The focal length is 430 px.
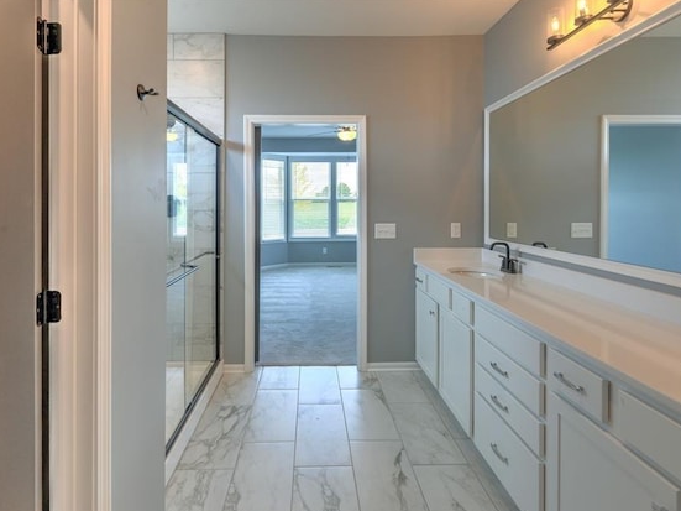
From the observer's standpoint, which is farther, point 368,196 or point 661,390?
point 368,196

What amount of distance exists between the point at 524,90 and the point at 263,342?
10.6 feet

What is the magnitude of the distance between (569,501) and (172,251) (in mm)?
2242

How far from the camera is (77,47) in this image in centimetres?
111

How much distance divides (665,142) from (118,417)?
87.0 inches

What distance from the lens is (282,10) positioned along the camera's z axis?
302 cm

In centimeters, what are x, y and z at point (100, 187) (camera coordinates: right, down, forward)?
(-64, -18, 115)

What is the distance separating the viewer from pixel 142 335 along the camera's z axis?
1444 mm

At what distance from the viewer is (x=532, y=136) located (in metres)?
2.76

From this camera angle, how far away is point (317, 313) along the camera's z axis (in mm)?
5762

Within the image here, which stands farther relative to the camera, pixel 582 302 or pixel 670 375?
pixel 582 302

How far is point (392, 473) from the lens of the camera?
216 cm

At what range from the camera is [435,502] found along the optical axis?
6.35 feet

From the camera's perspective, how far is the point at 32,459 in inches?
42.4

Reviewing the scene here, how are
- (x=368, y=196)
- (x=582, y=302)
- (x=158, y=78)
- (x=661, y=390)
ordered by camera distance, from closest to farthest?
(x=661, y=390), (x=158, y=78), (x=582, y=302), (x=368, y=196)

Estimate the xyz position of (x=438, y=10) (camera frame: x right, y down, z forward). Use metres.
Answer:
(0.69, -1.72, 3.02)

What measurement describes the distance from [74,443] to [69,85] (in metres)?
0.92

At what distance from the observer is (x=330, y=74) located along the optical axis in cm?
348

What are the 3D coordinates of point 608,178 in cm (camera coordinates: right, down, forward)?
(127, -36, 203)

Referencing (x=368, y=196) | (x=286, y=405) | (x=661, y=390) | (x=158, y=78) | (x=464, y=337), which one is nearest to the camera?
(x=661, y=390)

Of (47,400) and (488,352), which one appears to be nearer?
(47,400)

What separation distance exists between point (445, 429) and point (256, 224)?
2.14 metres

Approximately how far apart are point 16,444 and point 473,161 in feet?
10.9
